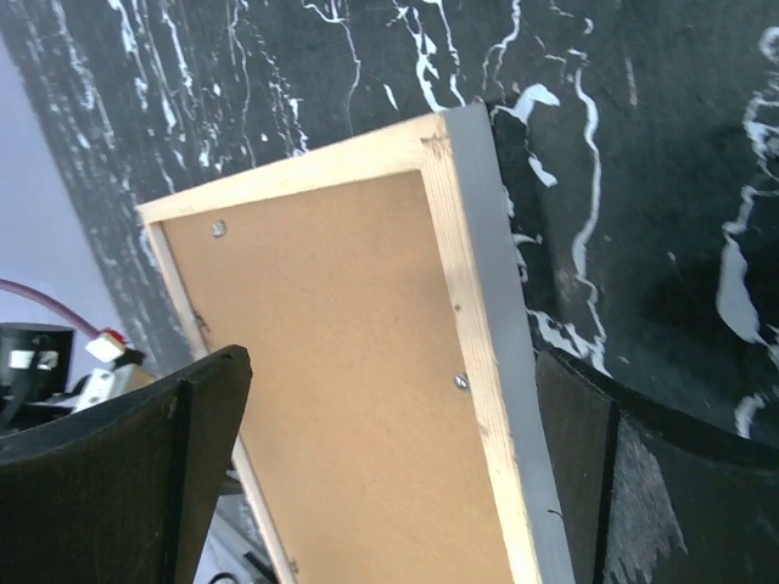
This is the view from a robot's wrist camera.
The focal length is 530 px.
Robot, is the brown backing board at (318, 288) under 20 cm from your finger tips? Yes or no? Yes.
